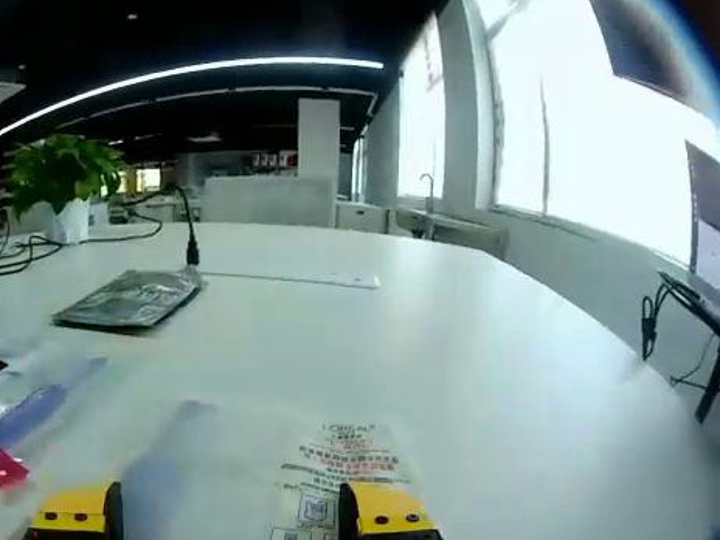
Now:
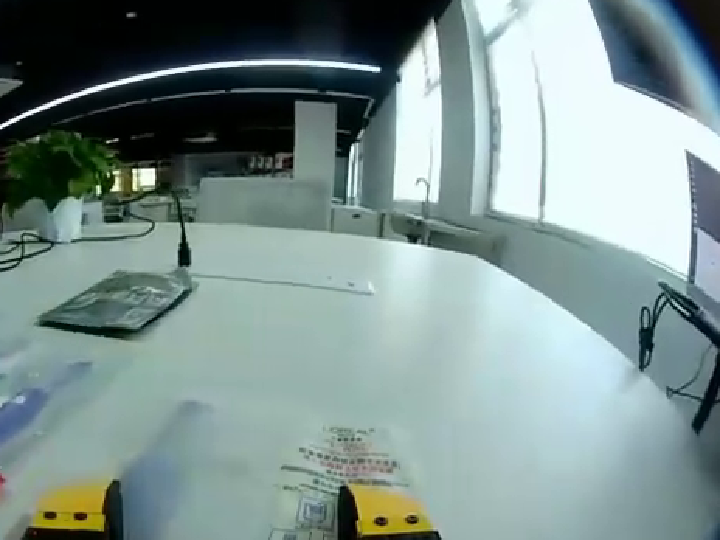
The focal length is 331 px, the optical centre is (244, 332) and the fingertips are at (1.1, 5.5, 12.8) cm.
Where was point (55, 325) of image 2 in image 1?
[68, 324]
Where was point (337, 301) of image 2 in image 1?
[343, 297]
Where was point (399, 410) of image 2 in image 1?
[401, 406]
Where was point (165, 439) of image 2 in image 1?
[166, 440]
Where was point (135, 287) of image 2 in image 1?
[146, 286]
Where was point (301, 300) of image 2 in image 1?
[309, 295]
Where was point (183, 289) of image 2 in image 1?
[193, 287]
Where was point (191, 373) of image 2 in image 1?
[198, 371]
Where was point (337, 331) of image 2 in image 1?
[344, 324]
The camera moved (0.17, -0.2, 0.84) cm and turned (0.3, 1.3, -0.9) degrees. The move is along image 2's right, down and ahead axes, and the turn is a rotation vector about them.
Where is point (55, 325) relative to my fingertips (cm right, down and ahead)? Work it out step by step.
Match in image 1: (68, 324)
Lens distortion: too large to triangulate
Estimated depth ≈ 26.9 cm
Right of the camera ≈ -17.5 cm
Down from the camera ≈ -0.7 cm
From the fingertips = (right, down, depth) - fingertips = (-17.5, -0.7, 26.9) - (1.1, 5.5, 12.8) = (-18.6, -6.2, 14.1) cm
Would closing now pinch that exact spot? no
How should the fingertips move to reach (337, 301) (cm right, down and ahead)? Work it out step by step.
Match in image 1: (343, 297)
Lens distortion: small
Corrected for the turn = (343, 297) rotated by (-0.3, -1.3, 0.9) degrees = (335, 300)
Disparity in x = 335 - 337 = -2 px, too small to triangulate
Estimated depth ≈ 34.5 cm
Right of the camera ≈ 10.0 cm
Down from the camera ≈ -3.3 cm
From the fingertips = (right, down, depth) - fingertips = (10.0, -3.3, 34.5) - (1.1, 5.5, 12.8) = (8.9, -8.8, 21.7) cm
Would closing now pinch that exact spot? no
